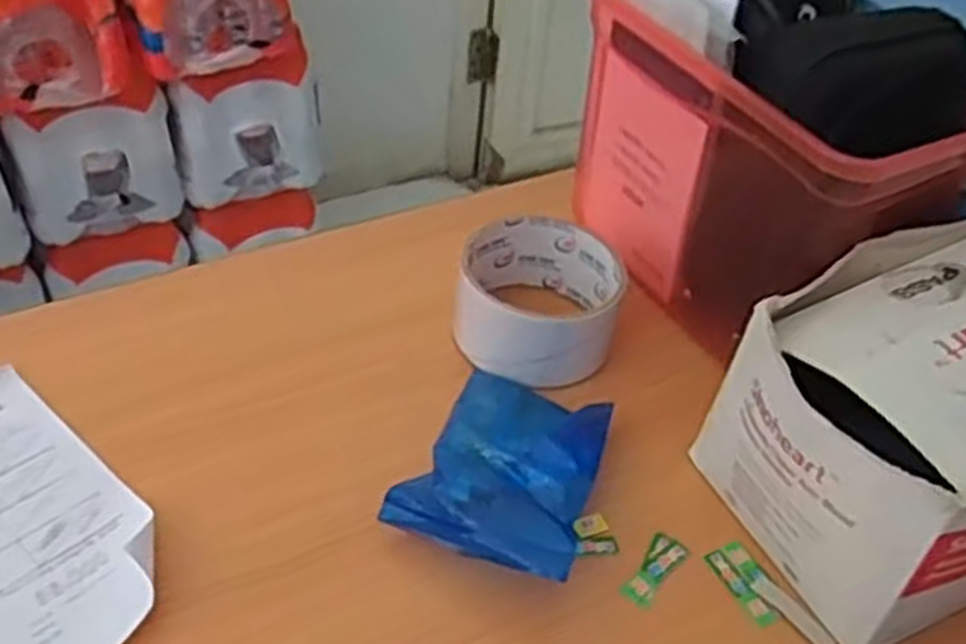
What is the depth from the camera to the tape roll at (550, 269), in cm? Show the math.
Edges: (539, 216), (539, 390)
Physical size across the line of sight: about 8.8 cm
Size in pixels = 390 - 216 = 174 px
Focal length: about 980 px
Distance from the camera = focal length * physical size / size in pixels = 980 * 8.8 / 174 = 49.6 cm
